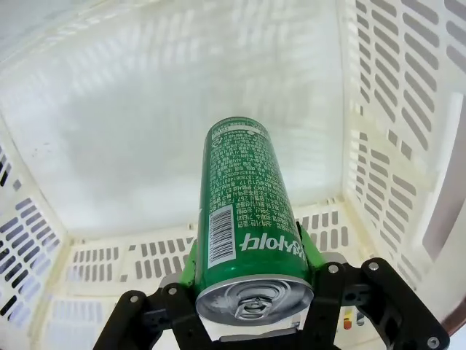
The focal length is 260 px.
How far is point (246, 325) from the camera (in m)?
0.11
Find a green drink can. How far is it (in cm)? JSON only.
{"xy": [248, 219], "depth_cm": 11.6}
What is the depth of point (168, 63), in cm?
20.0
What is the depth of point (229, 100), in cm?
22.3
